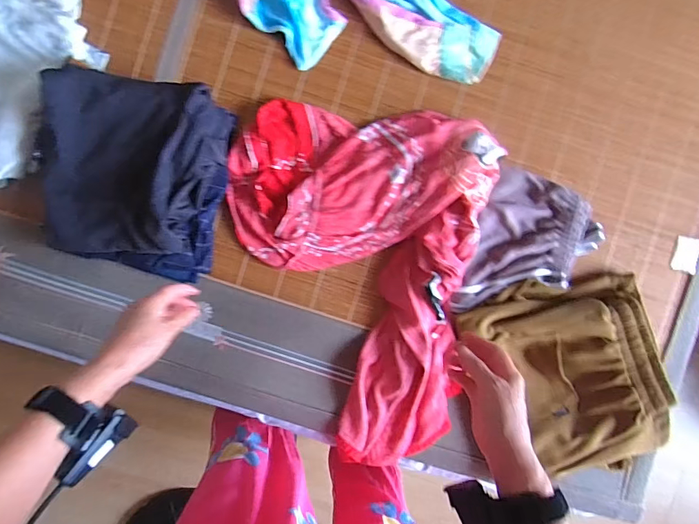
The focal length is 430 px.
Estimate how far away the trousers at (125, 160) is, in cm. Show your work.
Edges: (136, 79), (137, 269)
Physical size ≈ 26.4 cm
Size in the image = √((137 - 136)² + (269 - 79)²) = 190 px
Depth = focal length · physical size / size in the image = 430 · 26.4 / 190 = 59.7 cm
